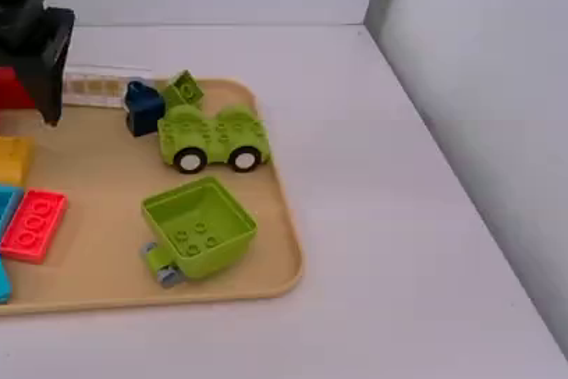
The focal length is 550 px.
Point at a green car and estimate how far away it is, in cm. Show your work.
Position in the image: (195, 141)
Opposite edges: (160, 139), (267, 139)
Span in the image = 267 − 160 = 107 px
Real span ≈ 9.4 cm
Depth = focal length × real span ÷ span in the image = 550 × 9.4 ÷ 107 = 48.3 cm
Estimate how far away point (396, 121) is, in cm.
56.4
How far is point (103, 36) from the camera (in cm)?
62.0
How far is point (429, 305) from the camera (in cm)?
41.5
